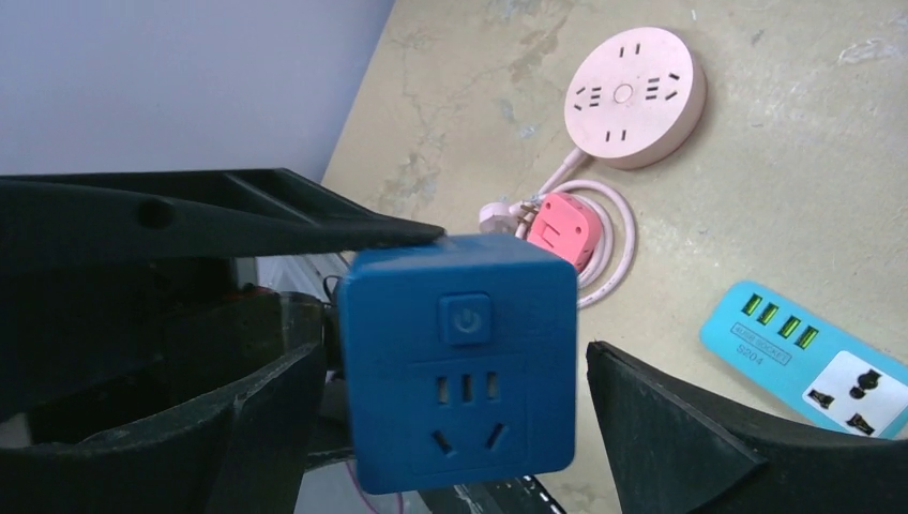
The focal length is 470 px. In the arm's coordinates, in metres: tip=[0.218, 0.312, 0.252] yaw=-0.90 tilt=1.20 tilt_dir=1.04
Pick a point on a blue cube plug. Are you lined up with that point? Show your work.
Blue cube plug: at (460, 365)
Where the gripper would land if it went straight down: (697, 361)
Offset right in the image ~ 0.025 m (measured in the arm's xy plane; from this camera angle, the point appears left of the landing spot)
Offset up in the image ~ -0.007 m
Image right, in the arm's axes = (cos(yaw), sin(yaw)) = (cos(-0.90), sin(-0.90)) = (0.622, -0.783)
Image up, in the arm's axes = (-sin(yaw), cos(yaw)) = (0.783, 0.622)
Move = offset right * image right + offset up * image up = 0.025 * (0.622, -0.783) + (-0.007) * (0.783, 0.622) = (0.010, -0.024) m
Target = tip + move = (0.218, 0.312) + (0.010, -0.024) = (0.228, 0.288) m
Distance to move = sqrt(0.010**2 + (-0.024)**2) = 0.026 m
Lined up (within 0.02 m)? 0.026 >= 0.02, so no
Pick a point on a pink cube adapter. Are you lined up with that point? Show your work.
Pink cube adapter: at (564, 229)
Where the gripper would land if it went straight down: (697, 361)
Offset right in the image ~ -0.077 m
Offset up in the image ~ 0.103 m
Image right, in the arm's axes = (cos(yaw), sin(yaw)) = (cos(-0.90), sin(-0.90)) = (0.622, -0.783)
Image up, in the arm's axes = (-sin(yaw), cos(yaw)) = (0.783, 0.622)
Move = offset right * image right + offset up * image up = -0.077 * (0.622, -0.783) + 0.103 * (0.783, 0.622) = (0.033, 0.124) m
Target = tip + move = (0.218, 0.312) + (0.033, 0.124) = (0.251, 0.436) m
Distance to move = sqrt(0.033**2 + 0.124**2) = 0.128 m
Lined up (within 0.02 m)? 0.128 >= 0.02, so no
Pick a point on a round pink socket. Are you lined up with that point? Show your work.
Round pink socket: at (634, 96)
Where the gripper would land if it went straight down: (697, 361)
Offset right in the image ~ -0.010 m
Offset up in the image ~ 0.190 m
Image right, in the arm's axes = (cos(yaw), sin(yaw)) = (cos(-0.90), sin(-0.90)) = (0.622, -0.783)
Image up, in the arm's axes = (-sin(yaw), cos(yaw)) = (0.783, 0.622)
Move = offset right * image right + offset up * image up = -0.010 * (0.622, -0.783) + 0.190 * (0.783, 0.622) = (0.143, 0.126) m
Target = tip + move = (0.218, 0.312) + (0.143, 0.126) = (0.361, 0.438) m
Distance to move = sqrt(0.143**2 + 0.126**2) = 0.191 m
Lined up (within 0.02 m)? 0.191 >= 0.02, so no
